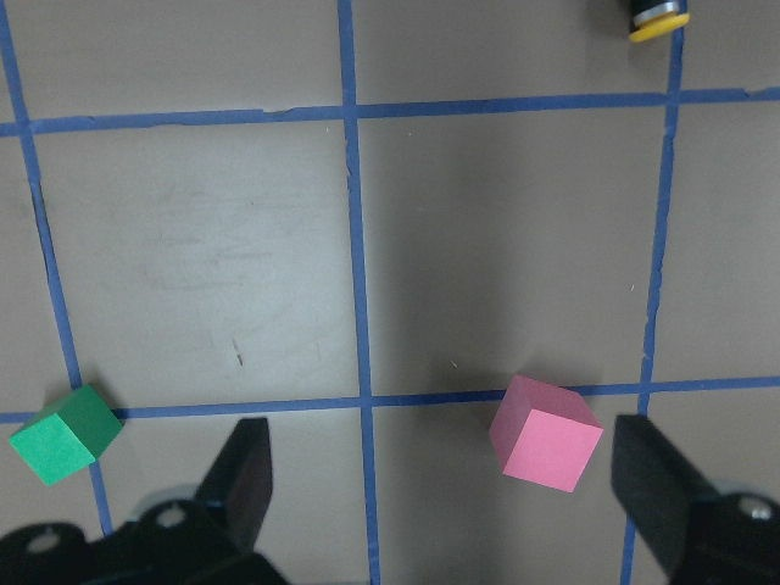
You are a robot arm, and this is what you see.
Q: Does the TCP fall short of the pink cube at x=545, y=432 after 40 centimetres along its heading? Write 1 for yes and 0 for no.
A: 0
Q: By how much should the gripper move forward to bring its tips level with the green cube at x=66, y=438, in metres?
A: Roughly 0.248 metres.
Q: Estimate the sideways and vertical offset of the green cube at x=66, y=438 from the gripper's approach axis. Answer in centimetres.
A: Left: 27.2 centimetres and down: 12.9 centimetres.
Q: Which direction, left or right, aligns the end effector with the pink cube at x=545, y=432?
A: Right.
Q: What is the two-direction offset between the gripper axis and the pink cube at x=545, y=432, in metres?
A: Right: 0.094 metres and down: 0.124 metres.
